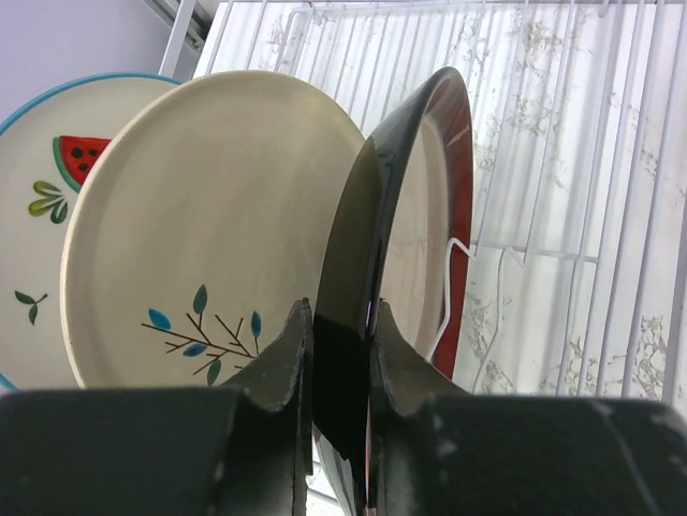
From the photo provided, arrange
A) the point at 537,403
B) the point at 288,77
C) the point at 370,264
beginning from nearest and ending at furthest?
1. the point at 537,403
2. the point at 370,264
3. the point at 288,77

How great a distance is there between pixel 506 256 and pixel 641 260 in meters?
0.082

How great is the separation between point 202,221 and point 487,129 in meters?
0.228

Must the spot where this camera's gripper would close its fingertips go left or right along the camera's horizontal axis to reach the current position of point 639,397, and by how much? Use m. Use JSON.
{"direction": "right", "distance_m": 0.025}

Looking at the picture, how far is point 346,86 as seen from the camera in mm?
365

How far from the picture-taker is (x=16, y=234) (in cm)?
19.9

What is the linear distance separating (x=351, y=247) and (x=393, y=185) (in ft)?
0.068

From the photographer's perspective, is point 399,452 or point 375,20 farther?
point 375,20

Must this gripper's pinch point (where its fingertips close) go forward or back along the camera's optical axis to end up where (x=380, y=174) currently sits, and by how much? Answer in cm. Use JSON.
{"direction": "back", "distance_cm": 2.9}

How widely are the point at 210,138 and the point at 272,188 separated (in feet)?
0.134

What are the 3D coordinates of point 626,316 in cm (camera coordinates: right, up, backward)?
(17.5, -3.6, -26.4)

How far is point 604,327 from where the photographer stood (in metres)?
0.266

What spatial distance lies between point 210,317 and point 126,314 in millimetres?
40

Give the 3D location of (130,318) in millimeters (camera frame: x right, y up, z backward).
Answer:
(-91, -24, -173)

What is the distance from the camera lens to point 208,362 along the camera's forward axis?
8.05 inches

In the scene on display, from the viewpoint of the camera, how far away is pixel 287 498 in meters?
0.068

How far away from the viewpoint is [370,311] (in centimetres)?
10.6

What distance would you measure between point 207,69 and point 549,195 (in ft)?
1.135

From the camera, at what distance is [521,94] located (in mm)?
314

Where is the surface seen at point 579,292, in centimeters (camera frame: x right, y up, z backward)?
(15.1, -2.2, -27.5)

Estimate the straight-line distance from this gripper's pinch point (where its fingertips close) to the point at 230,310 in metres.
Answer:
0.084

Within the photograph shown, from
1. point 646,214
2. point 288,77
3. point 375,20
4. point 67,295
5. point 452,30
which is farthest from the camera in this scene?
point 375,20

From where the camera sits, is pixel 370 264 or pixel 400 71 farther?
pixel 400 71

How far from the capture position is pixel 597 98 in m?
0.295

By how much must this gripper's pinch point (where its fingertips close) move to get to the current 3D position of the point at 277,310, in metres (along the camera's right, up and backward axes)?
(-0.038, -0.009, -0.082)

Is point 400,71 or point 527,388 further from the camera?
point 400,71

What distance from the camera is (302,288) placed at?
0.790ft
